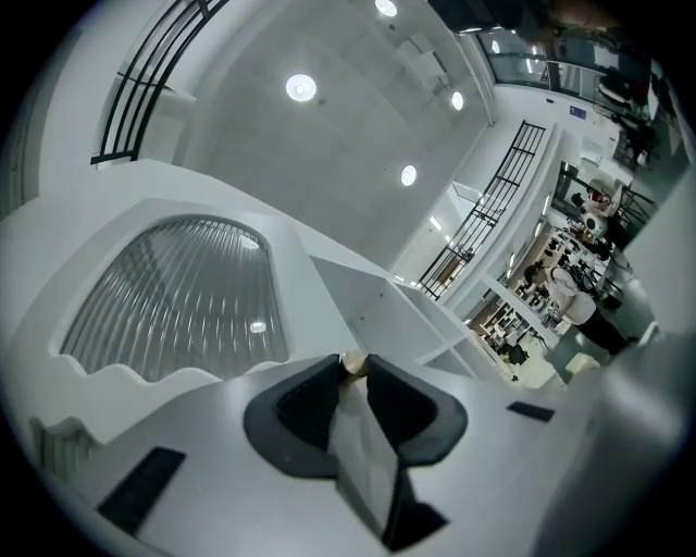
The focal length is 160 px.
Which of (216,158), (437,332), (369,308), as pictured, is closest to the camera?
(437,332)

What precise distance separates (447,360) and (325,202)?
15.863 feet

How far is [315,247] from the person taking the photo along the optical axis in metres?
1.262

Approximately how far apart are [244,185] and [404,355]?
466.7 centimetres

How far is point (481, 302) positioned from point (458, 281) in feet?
16.480

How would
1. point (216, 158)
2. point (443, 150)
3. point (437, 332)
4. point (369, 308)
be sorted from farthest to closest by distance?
point (443, 150) > point (216, 158) > point (369, 308) > point (437, 332)

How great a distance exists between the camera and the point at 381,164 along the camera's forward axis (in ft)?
13.832

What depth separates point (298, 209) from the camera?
14.170ft

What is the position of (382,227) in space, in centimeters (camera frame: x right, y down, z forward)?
(113.3, -173.6, 561.6)

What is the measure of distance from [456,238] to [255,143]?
237.48 inches

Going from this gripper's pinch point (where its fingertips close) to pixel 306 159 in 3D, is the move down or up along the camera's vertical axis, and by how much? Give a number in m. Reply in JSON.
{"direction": "up", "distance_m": 2.996}

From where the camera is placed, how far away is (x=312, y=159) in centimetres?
359.2

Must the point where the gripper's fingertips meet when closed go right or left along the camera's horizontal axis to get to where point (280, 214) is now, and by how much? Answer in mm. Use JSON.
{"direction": "left", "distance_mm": 672}

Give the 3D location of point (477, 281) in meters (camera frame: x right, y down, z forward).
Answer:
(3.201, 0.106, 3.524)

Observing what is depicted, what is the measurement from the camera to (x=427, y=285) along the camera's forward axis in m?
5.098

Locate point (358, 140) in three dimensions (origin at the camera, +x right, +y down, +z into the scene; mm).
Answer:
(217, -3610, 3627)

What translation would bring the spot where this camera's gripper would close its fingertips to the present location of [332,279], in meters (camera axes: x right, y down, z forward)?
(-0.060, -0.047, 0.366)

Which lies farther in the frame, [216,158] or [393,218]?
[393,218]

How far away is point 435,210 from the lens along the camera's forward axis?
5787 millimetres

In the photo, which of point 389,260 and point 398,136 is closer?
point 398,136

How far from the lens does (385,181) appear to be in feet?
14.980

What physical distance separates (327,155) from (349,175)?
0.835 metres

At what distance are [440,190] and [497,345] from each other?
746.6 centimetres

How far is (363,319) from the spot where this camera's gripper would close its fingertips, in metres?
0.561

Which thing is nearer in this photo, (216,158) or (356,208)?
(216,158)

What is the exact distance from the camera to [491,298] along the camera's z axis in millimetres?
6706

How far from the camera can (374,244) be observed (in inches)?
234.34
